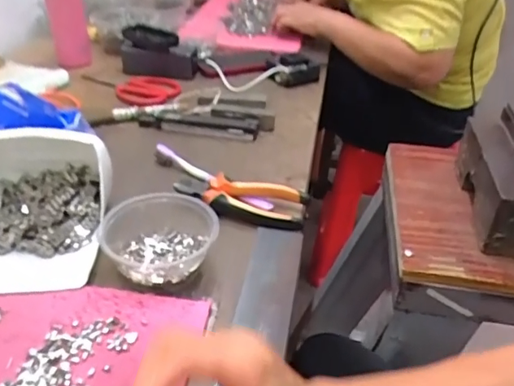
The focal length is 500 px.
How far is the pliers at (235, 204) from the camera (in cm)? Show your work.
Edge pixels: (173, 186), (301, 230)
True size across the view ≈ 15.4 cm
Apparent size = sqrt((301 - 173)^2 + (230 - 186)^2) = 135 px
Depth = focal length * true size / apparent size = 500 * 15.4 / 135 = 57.0 cm
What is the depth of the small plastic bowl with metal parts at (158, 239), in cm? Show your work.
Edge pixels: (97, 234), (218, 234)
True size across the view ≈ 11.7 cm
Apparent size = 218 - 97 = 121 px
Depth = focal length * true size / apparent size = 500 * 11.7 / 121 = 48.3 cm
